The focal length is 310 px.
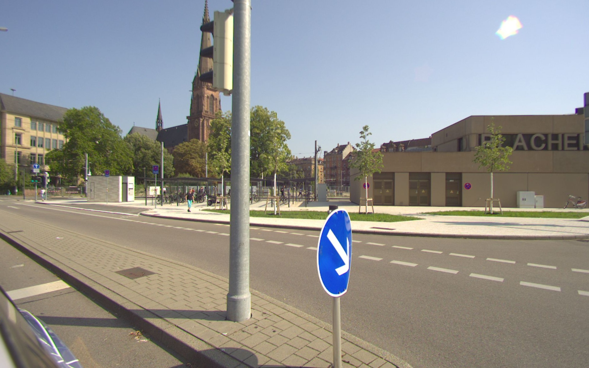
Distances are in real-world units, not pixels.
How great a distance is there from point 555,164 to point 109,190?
41973mm

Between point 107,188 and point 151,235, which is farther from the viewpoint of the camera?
point 107,188

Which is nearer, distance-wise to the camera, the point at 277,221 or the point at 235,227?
the point at 235,227

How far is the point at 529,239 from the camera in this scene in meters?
9.55

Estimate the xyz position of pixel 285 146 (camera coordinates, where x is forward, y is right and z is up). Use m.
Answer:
(17.88, -0.26, 2.05)

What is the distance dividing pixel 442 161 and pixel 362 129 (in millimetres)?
10431

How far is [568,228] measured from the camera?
11756 mm

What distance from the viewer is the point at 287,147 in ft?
59.1

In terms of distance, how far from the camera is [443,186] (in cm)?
2576

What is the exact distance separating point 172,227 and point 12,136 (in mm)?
88789

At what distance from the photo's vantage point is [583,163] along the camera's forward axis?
24755mm

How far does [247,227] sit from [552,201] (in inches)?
1039

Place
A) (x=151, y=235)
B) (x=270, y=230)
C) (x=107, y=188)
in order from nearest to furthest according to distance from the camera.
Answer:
(x=151, y=235) < (x=270, y=230) < (x=107, y=188)

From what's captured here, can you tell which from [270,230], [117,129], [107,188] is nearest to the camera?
[270,230]

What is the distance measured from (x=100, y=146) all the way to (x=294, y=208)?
67762 millimetres

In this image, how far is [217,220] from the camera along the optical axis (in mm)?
13609

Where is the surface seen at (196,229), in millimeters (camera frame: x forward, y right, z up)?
(11322, -3465, -1662)

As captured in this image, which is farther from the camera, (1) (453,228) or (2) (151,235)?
(1) (453,228)

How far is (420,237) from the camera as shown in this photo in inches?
384

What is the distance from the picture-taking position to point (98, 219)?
50.8 feet

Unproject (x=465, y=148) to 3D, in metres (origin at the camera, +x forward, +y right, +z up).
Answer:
(26.56, 15.25, 2.92)

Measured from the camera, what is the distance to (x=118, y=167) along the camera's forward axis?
76.0m

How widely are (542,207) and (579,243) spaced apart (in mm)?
19545
